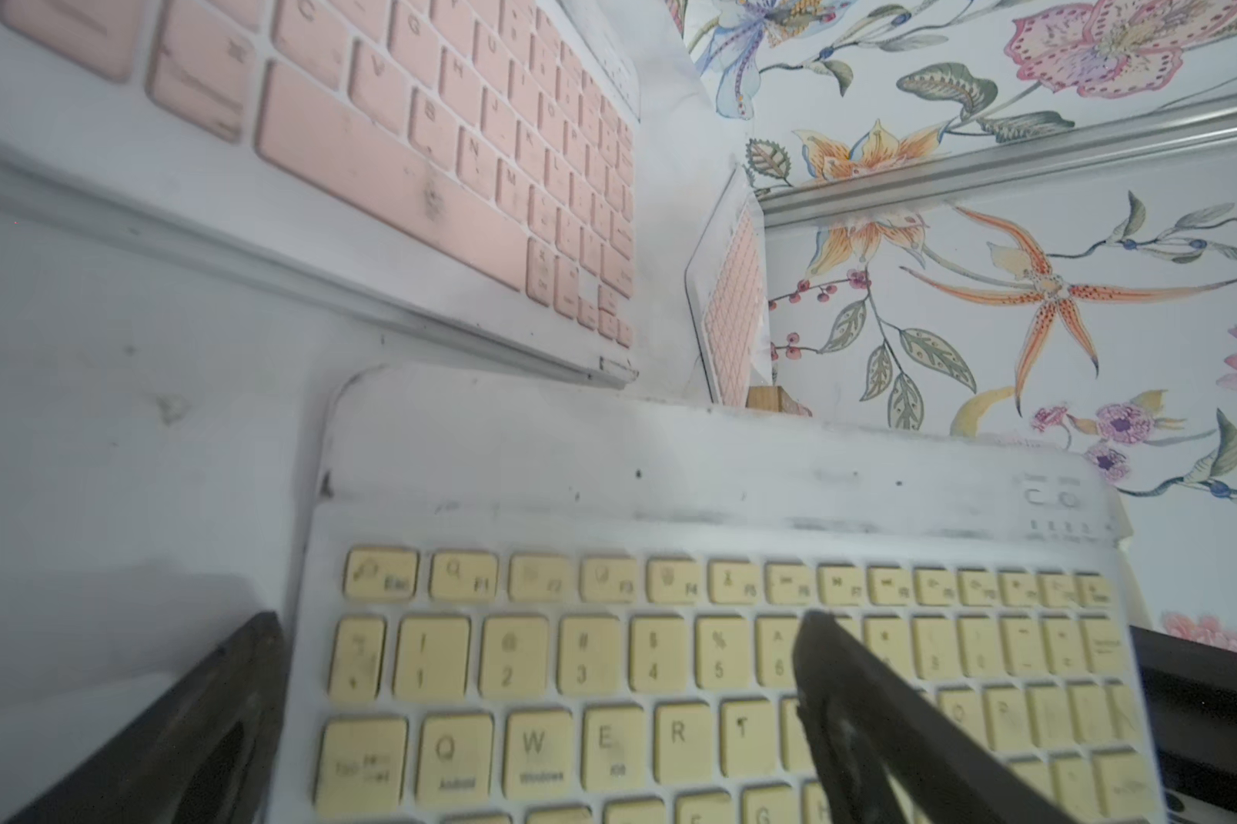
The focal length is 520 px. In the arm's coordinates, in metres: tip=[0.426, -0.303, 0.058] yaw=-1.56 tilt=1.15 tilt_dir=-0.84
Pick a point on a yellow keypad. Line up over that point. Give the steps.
Yellow keypad: at (378, 568)
Where the gripper would land: (443, 621)
Offset right in the picture ~ -0.009 m
Offset up in the picture ~ 0.010 m
Picture right, in the arm's axes = (cos(yaw), sin(yaw)) = (cos(-1.56), sin(-1.56)) = (0.011, -1.000)
Picture up, in the arm's axes = (-sin(yaw), cos(yaw)) = (1.000, 0.011)
Move = offset right * picture right + offset up * picture up = -0.009 * (0.011, -1.000) + 0.010 * (1.000, 0.011) = (0.010, 0.009) m
Target = tip + move = (0.426, -0.303) + (0.010, 0.009) = (0.436, -0.294) m
Length of the move = sqrt(0.010**2 + 0.009**2) = 0.013 m
Lined up to begin with (within 0.02 m)? 0.013 < 0.02, so yes
